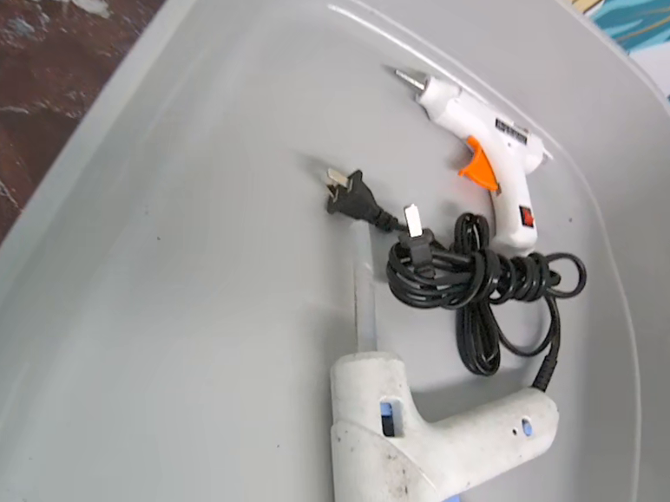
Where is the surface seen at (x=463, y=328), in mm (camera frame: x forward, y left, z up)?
(358, -80, -45)

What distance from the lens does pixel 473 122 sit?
0.409 meters

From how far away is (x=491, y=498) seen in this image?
32.4cm

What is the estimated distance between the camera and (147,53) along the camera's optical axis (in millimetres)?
235

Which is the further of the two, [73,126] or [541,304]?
[541,304]

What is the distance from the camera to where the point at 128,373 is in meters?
0.269

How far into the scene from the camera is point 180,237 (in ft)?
0.999

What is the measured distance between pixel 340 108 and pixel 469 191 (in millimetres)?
105

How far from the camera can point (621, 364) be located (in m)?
0.362

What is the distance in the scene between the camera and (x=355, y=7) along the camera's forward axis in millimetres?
408

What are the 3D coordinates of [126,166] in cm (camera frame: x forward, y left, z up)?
(25.3, 8.9, 3.3)

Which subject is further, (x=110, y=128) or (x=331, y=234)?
(x=331, y=234)

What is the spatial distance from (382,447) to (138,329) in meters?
0.126

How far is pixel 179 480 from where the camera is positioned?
26.1cm

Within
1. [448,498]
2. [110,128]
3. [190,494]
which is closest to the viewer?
[110,128]

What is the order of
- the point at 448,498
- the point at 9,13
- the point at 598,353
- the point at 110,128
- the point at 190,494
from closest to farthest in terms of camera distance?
the point at 110,128, the point at 190,494, the point at 448,498, the point at 9,13, the point at 598,353

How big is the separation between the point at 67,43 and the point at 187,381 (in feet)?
0.613

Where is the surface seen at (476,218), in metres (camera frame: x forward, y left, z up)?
(0.374, -0.092, 0.019)

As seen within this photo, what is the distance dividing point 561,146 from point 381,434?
0.284 m

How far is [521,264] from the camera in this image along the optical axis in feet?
1.149

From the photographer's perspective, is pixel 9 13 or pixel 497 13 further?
pixel 497 13

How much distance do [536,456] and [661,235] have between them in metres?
0.163

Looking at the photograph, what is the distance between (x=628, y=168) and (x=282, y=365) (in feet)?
0.951
